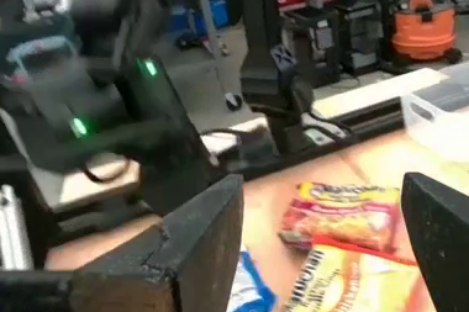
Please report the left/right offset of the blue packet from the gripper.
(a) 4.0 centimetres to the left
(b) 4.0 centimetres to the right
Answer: (a) 4.0 centimetres to the left
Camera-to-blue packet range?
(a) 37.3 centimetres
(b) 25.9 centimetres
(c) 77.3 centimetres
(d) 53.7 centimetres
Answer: (a) 37.3 centimetres
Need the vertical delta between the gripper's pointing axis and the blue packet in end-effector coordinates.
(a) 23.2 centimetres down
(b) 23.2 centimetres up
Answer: (a) 23.2 centimetres down
